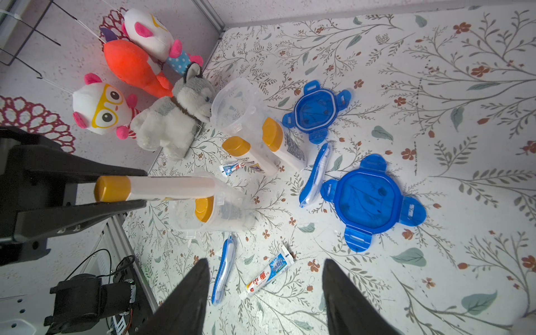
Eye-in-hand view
- How much approach distance remains between the fingertips and the orange-yellow cap at (x=114, y=189) in inches? No need to be exact. Return JSON.
- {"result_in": 3}
- Work out how far left or right the orange-yellow cap at (x=114, y=189) is from the claw. Measure in inches. No need to be exact. Return JSON. Use signs: + is left.
- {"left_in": 6}
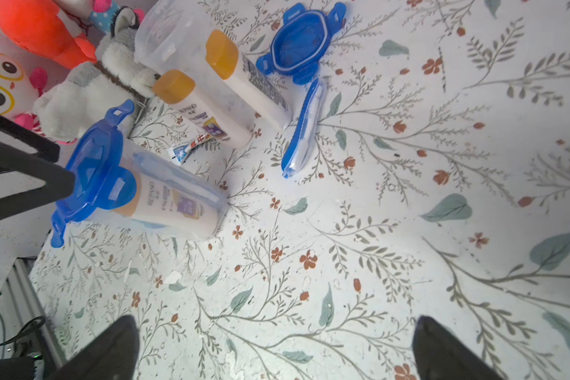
- How much approach distance remains between the fingertips and the lidded jar at (x=146, y=192) in inches? No need to be exact. Return JSON.
- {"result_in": 6}
- Work out how far left or right the lidded jar at (x=146, y=192) is from the claw. Measure in inches. No need to be exact. Return JSON. Use signs: + is left.
- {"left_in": 5}
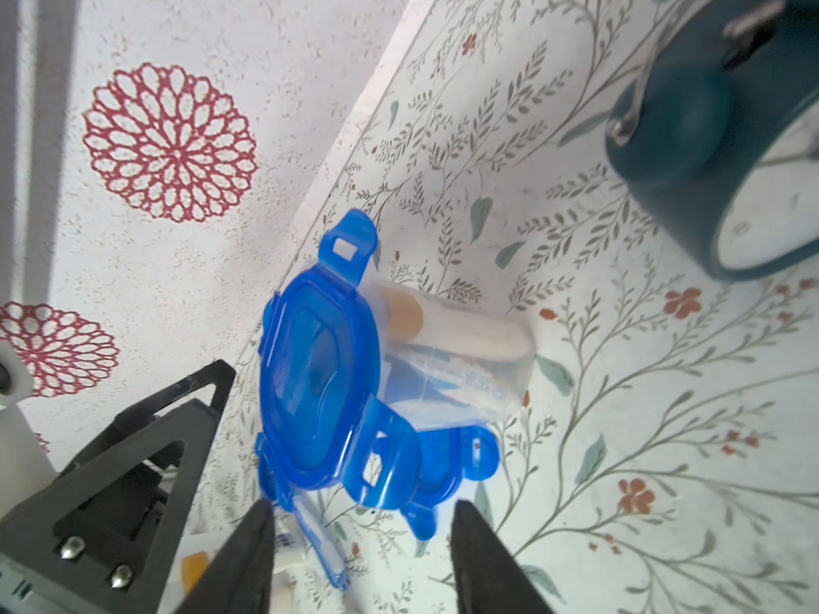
- How much approach distance remains between the fingertips and the alarm clock at (x=751, y=152) in inches? No need to be exact. Return JSON.
- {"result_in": 2}
- Work out how far left or right the alarm clock at (x=751, y=152) is from the claw. Measure in inches. No need to be exact. Return JSON. Positive means left.
- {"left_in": -4}
